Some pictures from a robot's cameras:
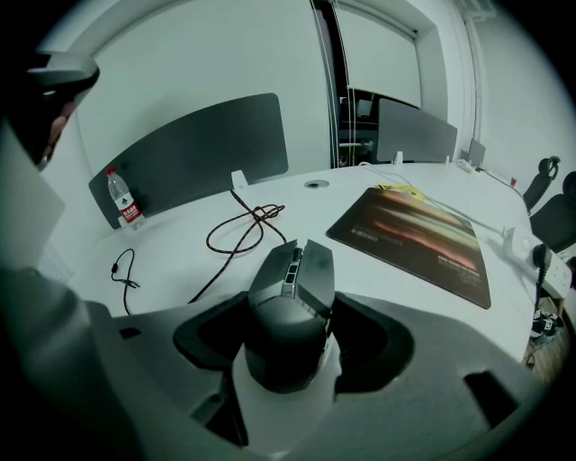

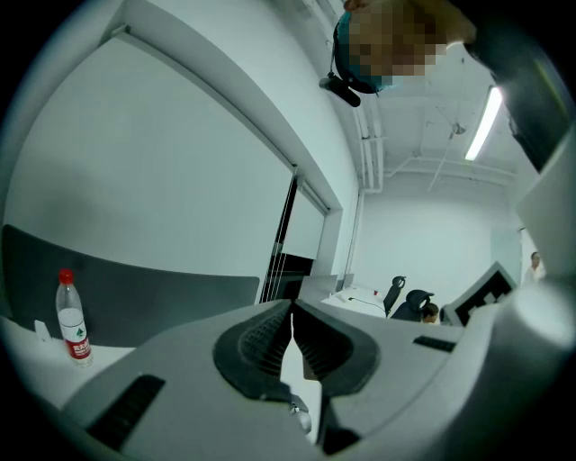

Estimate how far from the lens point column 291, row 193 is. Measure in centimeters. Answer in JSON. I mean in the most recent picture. {"value_cm": 107.6}
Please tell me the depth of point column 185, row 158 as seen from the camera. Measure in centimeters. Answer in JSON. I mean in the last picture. {"value_cm": 39.3}
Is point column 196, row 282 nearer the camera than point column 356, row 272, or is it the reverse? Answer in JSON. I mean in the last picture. {"value": "point column 196, row 282"}
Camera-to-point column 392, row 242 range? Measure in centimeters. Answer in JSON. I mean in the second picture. {"value_cm": 217.1}
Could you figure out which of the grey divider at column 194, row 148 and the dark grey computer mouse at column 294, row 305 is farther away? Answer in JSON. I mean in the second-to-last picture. {"value": "grey divider"}
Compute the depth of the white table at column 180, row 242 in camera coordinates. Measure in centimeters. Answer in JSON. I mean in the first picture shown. {"value_cm": 22.3}
